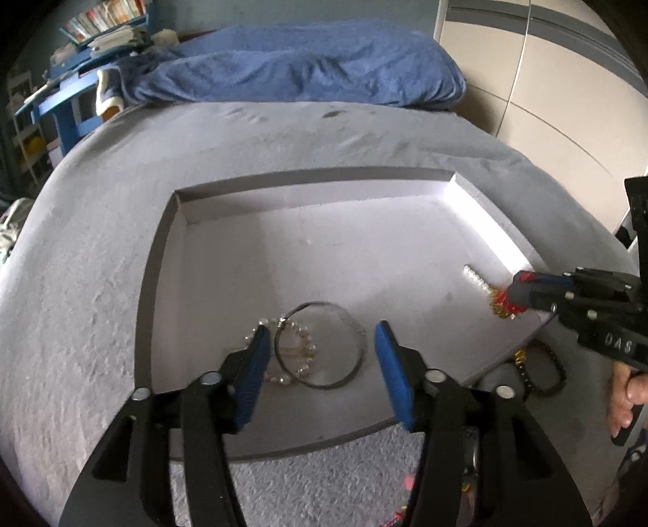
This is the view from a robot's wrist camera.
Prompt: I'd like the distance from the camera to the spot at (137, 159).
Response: I'd say 30.0 centimeters.

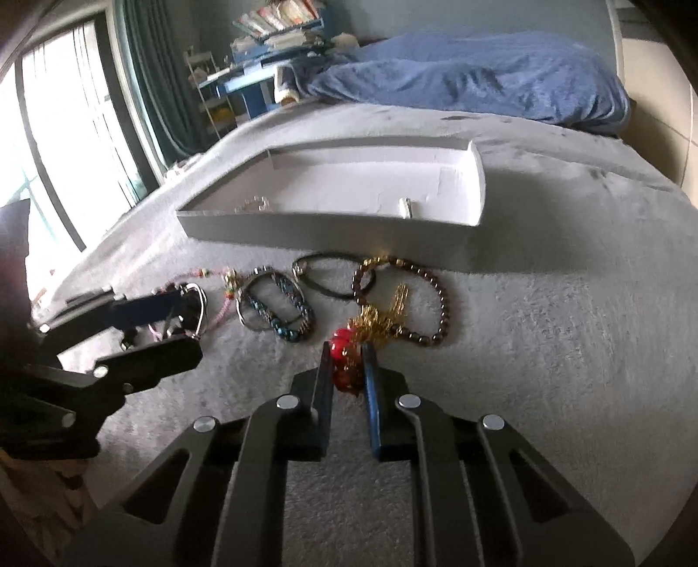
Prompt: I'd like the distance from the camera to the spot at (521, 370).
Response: I'd say 10.7 centimeters.

